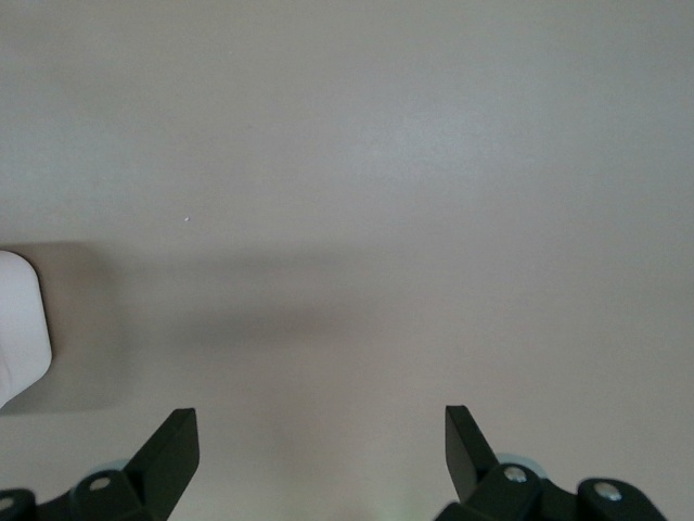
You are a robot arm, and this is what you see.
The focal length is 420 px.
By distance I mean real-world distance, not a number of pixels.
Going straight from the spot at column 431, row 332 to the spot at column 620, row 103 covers 0.384 m.
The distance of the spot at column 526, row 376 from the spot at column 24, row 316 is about 0.688 m.
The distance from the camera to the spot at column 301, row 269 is 0.580 m.
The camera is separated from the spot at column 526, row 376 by 0.598 m.
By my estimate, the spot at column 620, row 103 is 0.529 m from the camera.
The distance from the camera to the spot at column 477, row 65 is 0.526 m.
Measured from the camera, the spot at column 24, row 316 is 0.545 m away.
